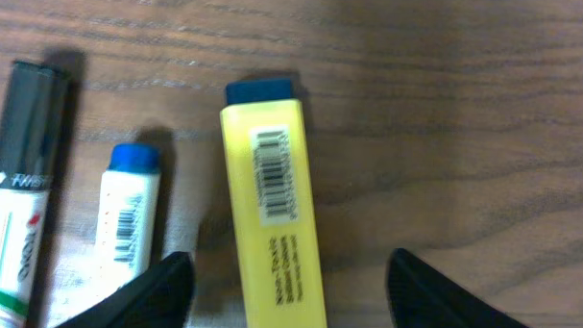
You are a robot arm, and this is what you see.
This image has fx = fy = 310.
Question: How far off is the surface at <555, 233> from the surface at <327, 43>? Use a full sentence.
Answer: The actual distance between the surface at <327, 43> and the surface at <555, 233> is close to 118 mm.

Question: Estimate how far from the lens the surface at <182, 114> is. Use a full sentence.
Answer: The estimated depth of the surface at <182, 114> from the camera is 107 mm.

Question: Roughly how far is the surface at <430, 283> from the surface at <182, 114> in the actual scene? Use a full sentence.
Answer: Taking depth into account, the surface at <430, 283> and the surface at <182, 114> are 90 mm apart.

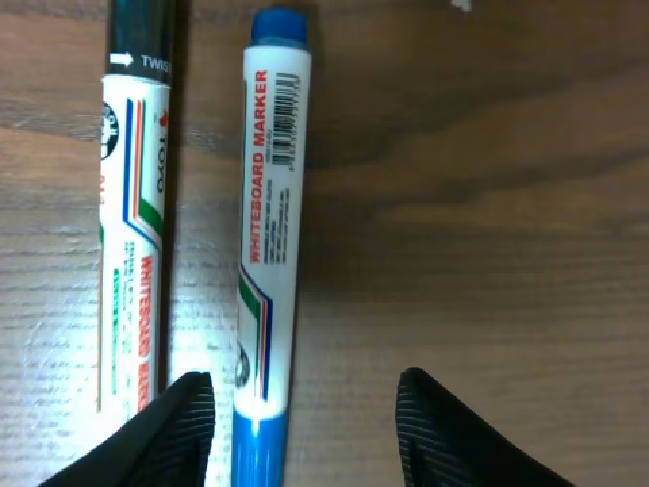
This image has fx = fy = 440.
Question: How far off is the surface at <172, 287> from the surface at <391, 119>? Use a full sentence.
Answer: The actual distance between the surface at <391, 119> and the surface at <172, 287> is close to 76 mm.

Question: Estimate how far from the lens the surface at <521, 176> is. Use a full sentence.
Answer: The estimated depth of the surface at <521, 176> from the camera is 127 mm.

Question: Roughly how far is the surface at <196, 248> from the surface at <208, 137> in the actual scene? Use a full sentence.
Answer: Taking depth into account, the surface at <196, 248> and the surface at <208, 137> are 30 mm apart.

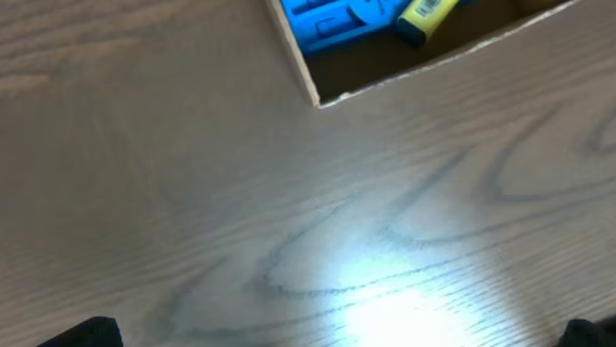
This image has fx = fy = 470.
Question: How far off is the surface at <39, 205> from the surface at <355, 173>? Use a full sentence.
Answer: The actual distance between the surface at <355, 173> and the surface at <39, 205> is close to 250 mm.

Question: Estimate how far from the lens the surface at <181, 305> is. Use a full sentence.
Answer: The estimated depth of the surface at <181, 305> from the camera is 393 mm.

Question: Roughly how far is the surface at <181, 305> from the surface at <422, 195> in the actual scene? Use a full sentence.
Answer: Taking depth into account, the surface at <181, 305> and the surface at <422, 195> are 219 mm apart.

